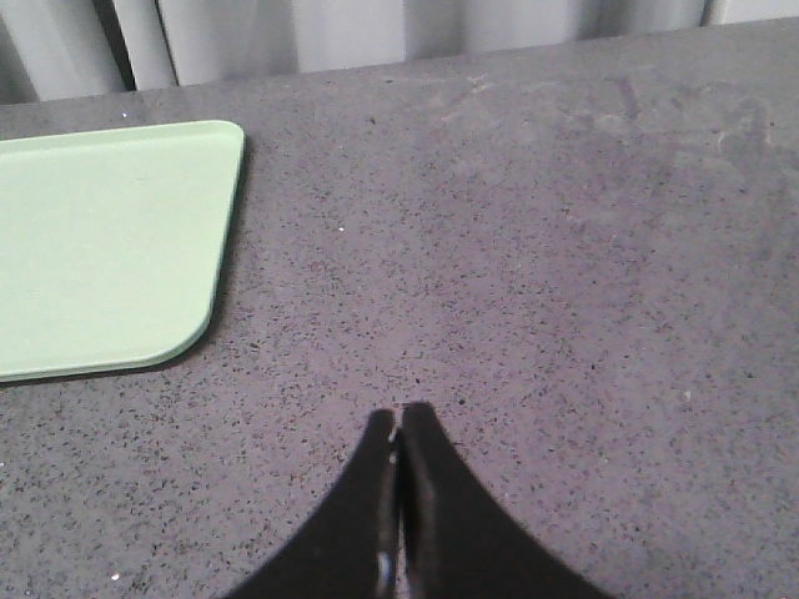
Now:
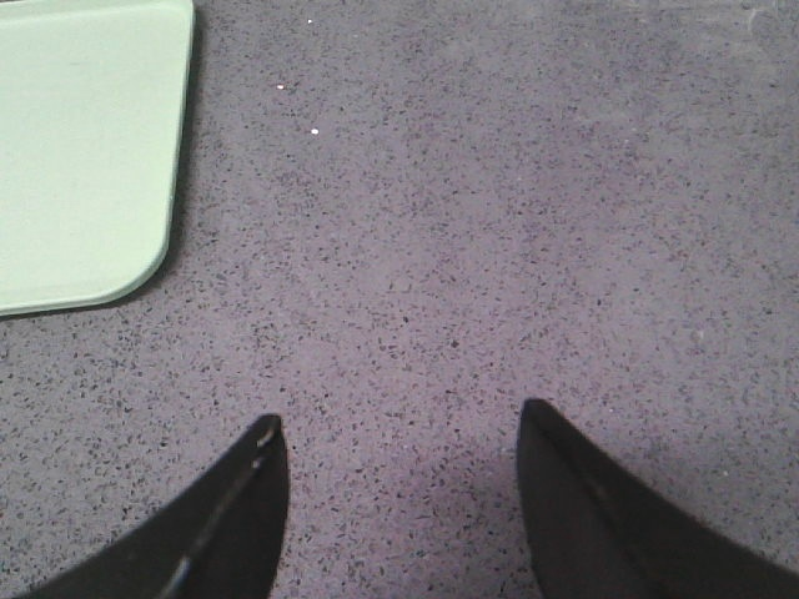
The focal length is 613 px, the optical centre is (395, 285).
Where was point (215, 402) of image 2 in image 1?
[243, 451]
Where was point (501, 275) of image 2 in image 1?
[503, 343]
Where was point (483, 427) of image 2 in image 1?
[488, 475]
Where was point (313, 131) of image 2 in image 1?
[340, 229]
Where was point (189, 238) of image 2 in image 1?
[228, 314]
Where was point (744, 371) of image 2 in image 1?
[729, 426]
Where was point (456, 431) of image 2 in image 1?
hidden
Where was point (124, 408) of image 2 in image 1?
[160, 457]
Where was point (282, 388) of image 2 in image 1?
[304, 440]
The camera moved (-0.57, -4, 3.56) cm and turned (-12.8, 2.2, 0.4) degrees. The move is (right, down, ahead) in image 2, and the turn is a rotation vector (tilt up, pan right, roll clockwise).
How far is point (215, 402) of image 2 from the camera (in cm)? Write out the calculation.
In image 1: (243, 451)
Lens distortion: small
Without the rotation = (243, 451) rotated by (12.8, -2.2, -0.4) degrees = (224, 312)
Shift in y = 312 − 402 = -90 px
Pixels from centre = 312 − 285 = 27 px
Depth = (focal length × move down − pixels from centre × move ahead) ÷ shift = (613 × (-4) − 27 × 3.56) ÷ (-90) = (-2452 − 96.12) ÷ (-90) = -2548.12 ÷ (-90) = 28.3 cm
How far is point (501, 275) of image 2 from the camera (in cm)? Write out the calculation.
In image 1: (503, 343)
Lens distortion: small
Without the rotation = (503, 343) rotated by (12.8, -2.2, -0.4) degrees = (479, 205)
Shift in y = 205 − 275 = -70 px
Pixels from centre = 205 − 285 = -80 px
Depth = (focal length × move down − pixels from centre × move ahead) ÷ shift = (613 × (-4) − (-80) × 3.56) ÷ (-70) = (-2452 − (-284.8)) ÷ (-70) = -2167.2 ÷ (-70) = 31.0 cm
